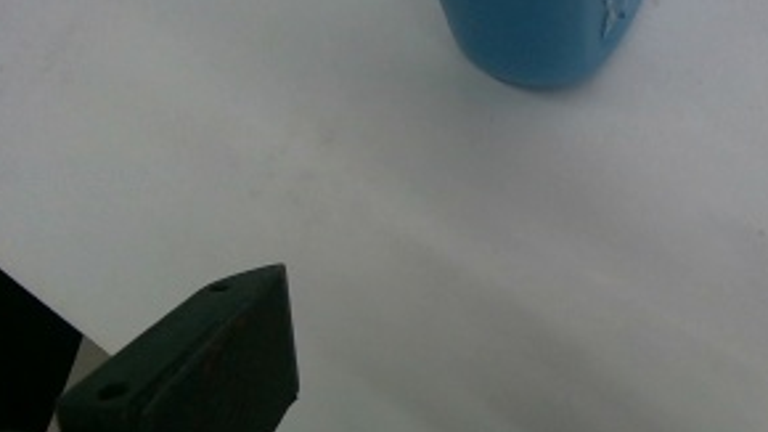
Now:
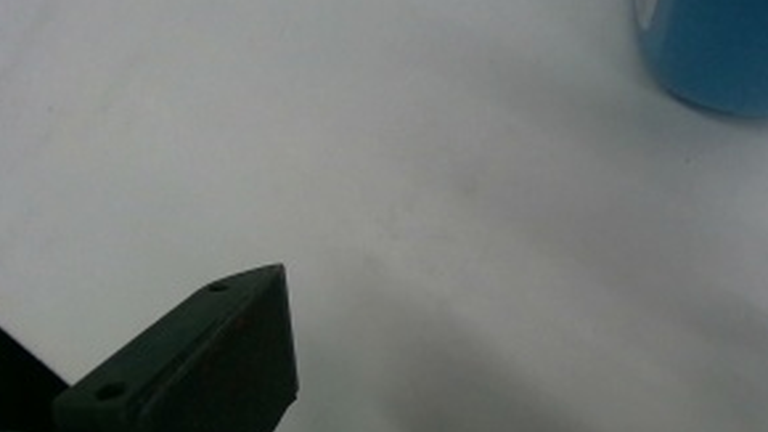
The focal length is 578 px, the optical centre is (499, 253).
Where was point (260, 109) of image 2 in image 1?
[172, 74]
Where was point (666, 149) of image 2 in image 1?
[477, 111]
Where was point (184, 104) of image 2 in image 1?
[111, 68]
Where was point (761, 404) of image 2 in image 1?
[527, 300]
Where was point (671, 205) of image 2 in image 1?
[477, 154]
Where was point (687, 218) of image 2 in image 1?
[488, 164]
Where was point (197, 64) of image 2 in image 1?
[122, 35]
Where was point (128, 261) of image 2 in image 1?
[68, 193]
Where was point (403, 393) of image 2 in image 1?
hidden
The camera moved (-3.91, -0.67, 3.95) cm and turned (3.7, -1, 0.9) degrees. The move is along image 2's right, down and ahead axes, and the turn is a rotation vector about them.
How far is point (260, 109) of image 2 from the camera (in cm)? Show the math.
In image 1: (172, 74)
Lens distortion: small
Without the rotation = (172, 74) rotated by (-3.7, 1, -0.9) degrees = (188, 121)
Parallax in x = 188 - 260 = -72 px
Pixels from centre = 188 - 499 = -311 px
Depth = (focal length * move right - pixels from centre * move ahead) / parallax = (578 * (-3.91) - (-311) * 3.95) / (-72) = (-2259.98 - (-1228.45)) / (-72) = -1031.53 / (-72) = 14.3 cm
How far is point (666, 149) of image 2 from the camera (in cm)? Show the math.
In image 1: (477, 111)
Lens distortion: small
Without the rotation = (477, 111) rotated by (-3.7, 1, -0.9) degrees = (485, 150)
Parallax in x = 485 - 666 = -181 px
Pixels from centre = 485 - 499 = -14 px
Depth = (focal length * move right - pixels from centre * move ahead) / parallax = (578 * (-3.91) - (-14) * 3.95) / (-181) = (-2259.98 - (-55.3)) / (-181) = -2204.68 / (-181) = 12.2 cm
